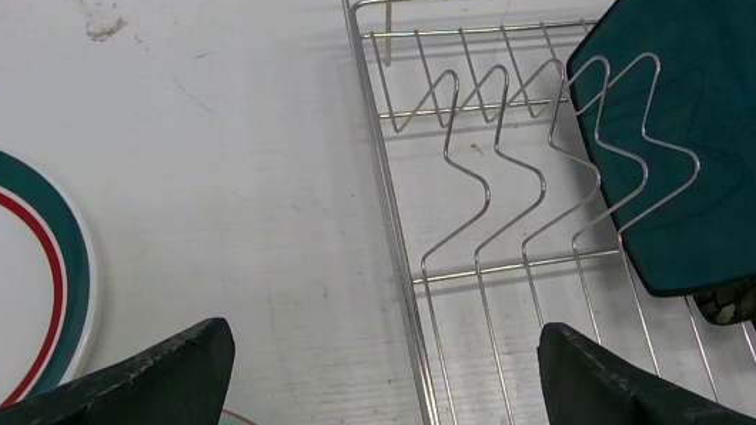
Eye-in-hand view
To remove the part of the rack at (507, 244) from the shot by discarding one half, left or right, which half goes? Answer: right
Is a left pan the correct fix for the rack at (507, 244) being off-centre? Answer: no
